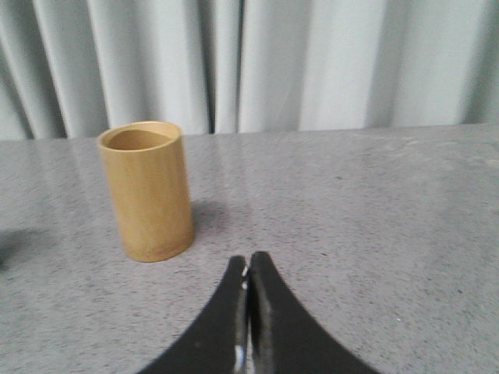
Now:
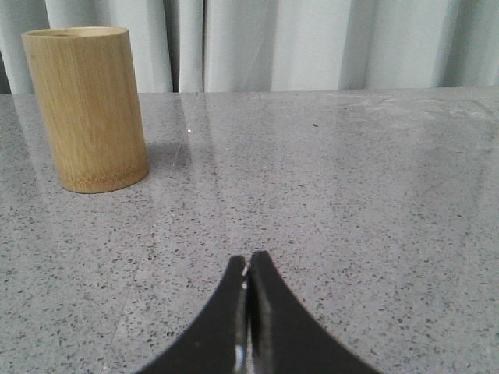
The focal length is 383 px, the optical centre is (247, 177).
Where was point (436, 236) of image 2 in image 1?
[437, 316]
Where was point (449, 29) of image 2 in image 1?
[471, 71]
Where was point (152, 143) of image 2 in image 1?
[195, 202]
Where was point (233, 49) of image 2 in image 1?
[264, 95]
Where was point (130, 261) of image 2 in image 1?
hidden
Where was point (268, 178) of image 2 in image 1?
[296, 244]
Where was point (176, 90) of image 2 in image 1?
[213, 129]
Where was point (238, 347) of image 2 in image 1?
on the gripper
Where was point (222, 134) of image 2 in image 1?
[255, 189]
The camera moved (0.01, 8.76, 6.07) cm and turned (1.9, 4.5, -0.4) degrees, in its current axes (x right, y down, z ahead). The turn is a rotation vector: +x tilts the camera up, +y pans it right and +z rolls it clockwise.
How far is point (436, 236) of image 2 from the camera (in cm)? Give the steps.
In image 1: (437, 316)
Lens distortion: small
Corrected for the turn = (437, 316) rotated by (-1.9, -4.5, 0.4) degrees = (402, 327)
Shift in y = 327 - 236 = 91 px
Pixels from centre = 327 - 177 = 150 px
Depth = (focal length * move down - pixels from centre * move ahead) / shift = (383 * 8.76 - 150 * 6.07) / 91 = (3355.08 - 910.5) / 91 = 2444.58 / 91 = 26.9 cm
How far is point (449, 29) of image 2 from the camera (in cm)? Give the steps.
In image 1: (471, 71)
Lens distortion: small
Corrected for the turn = (471, 71) rotated by (-1.9, -4.5, 0.4) degrees = (431, 90)
Shift in y = 90 - 29 = 61 px
Pixels from centre = 90 - 177 = -87 px
Depth = (focal length * move down - pixels from centre * move ahead) / shift = (383 * 8.76 - (-87) * 6.07) / 61 = (3355.08 - (-528.09)) / 61 = 3883.17 / 61 = 63.7 cm
